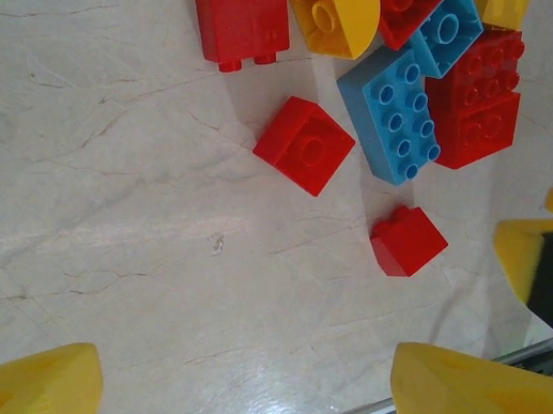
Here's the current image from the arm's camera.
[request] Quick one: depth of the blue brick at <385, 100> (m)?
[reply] 0.193 m
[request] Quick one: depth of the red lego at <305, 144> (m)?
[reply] 0.182 m
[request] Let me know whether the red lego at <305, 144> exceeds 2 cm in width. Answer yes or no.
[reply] yes
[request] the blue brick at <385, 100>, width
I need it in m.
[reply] 0.035 m
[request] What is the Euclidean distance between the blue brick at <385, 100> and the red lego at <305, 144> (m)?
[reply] 0.046 m
